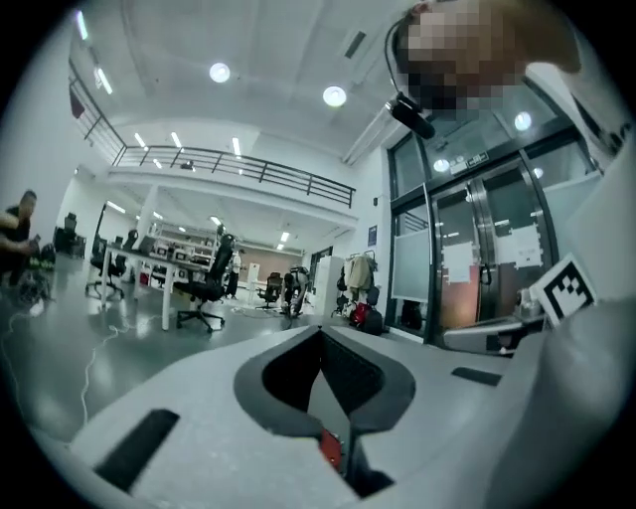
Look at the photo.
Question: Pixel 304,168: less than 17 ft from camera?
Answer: yes

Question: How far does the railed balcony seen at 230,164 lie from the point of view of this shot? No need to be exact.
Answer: roughly 11 ft

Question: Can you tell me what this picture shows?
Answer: It's a fisheye view from a gripper camera, with dark gripper jaws over a light surface in the foreground and a spacious office-like workspace behind them.

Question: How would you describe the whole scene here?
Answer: This is a large, high-ceilinged indoor workspace with desks and office chairs on a shiny floor, an upper level with railings, and dark-framed glass doors on the right. A person with a pixelated face leans in at the top right wearing what looks like a headset, and another person is at the far left. In the foreground, dark gripper jaws sit above a pale surface, and a black-and-white square marker is visible on the right.

